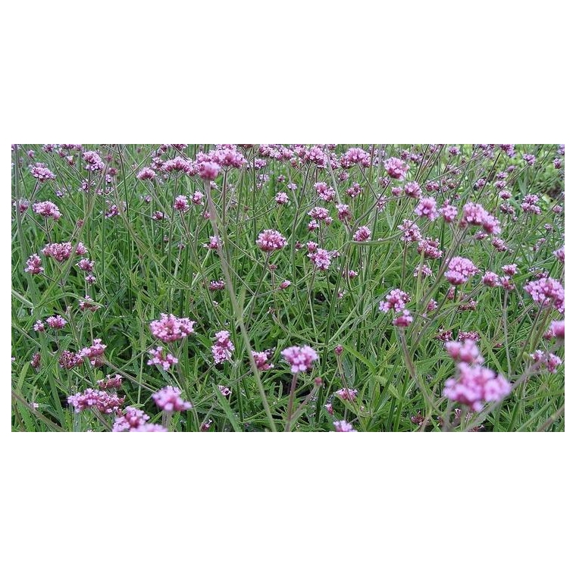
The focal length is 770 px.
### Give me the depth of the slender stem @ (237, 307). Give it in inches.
27.5 inches.

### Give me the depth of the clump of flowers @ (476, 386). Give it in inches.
22.7 inches.

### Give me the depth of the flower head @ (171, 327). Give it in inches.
29.0 inches.

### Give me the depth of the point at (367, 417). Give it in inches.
32.7 inches.

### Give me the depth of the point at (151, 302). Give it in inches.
38.2 inches.

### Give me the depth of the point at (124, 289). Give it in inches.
40.7 inches.

